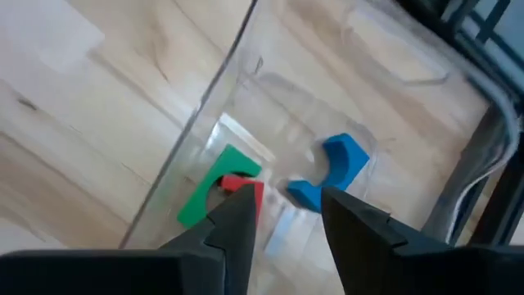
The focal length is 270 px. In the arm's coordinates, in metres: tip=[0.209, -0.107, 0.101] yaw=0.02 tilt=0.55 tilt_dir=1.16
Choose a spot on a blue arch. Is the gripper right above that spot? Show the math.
Blue arch: pixel (337, 164)
Spot straight below the gripper: (246, 189)
Offset right in the image ≈ 0.074 m
Offset up in the image ≈ 0.021 m
Image right, in the arm's axes = (cos(yaw), sin(yaw)) = (cos(0.02), sin(0.02)) = (1.000, 0.020)
Image up, in the arm's axes = (-sin(yaw), cos(yaw)) = (-0.020, 1.000)
Move = offset right × image right + offset up × image up = 0.074 × (1.000, 0.020) + 0.021 × (-0.020, 1.000) = (0.074, 0.022) m
Goal = tip + move = (0.209, -0.107) + (0.074, 0.022) = (0.283, -0.085) m
Length of the move = √(0.074² + 0.022²) = 0.077 m
Lined up (within 0.02 m)? 0.077 ≥ 0.02, so no
